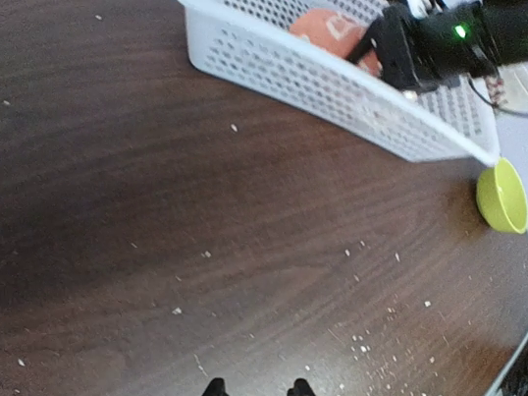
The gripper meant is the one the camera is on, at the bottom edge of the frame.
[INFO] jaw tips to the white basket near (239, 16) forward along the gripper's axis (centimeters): 16.8
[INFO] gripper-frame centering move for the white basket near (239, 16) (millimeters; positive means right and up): -13, 133
